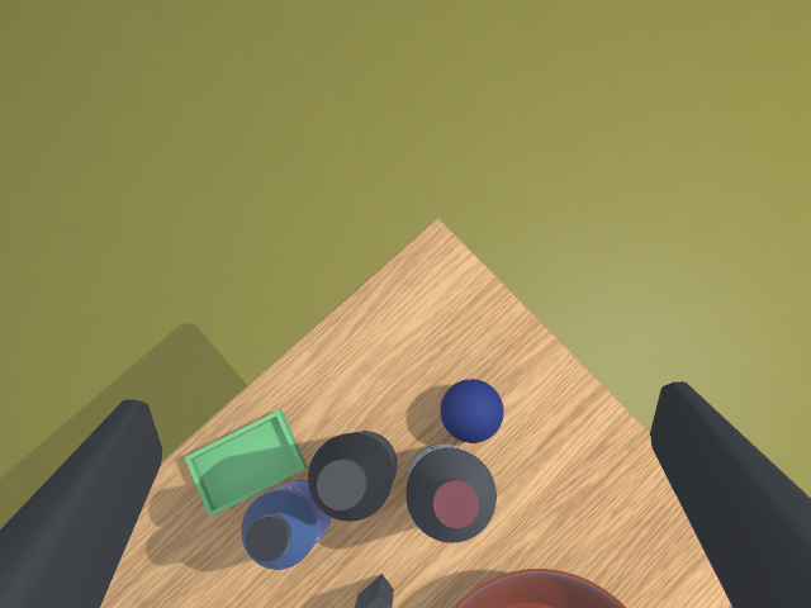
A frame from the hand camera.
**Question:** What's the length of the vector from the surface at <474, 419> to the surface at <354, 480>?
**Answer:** 6 inches

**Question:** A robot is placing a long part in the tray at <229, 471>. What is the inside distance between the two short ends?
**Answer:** 3 inches

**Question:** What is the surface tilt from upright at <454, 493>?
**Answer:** 90 degrees

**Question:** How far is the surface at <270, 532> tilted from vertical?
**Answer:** 90 degrees

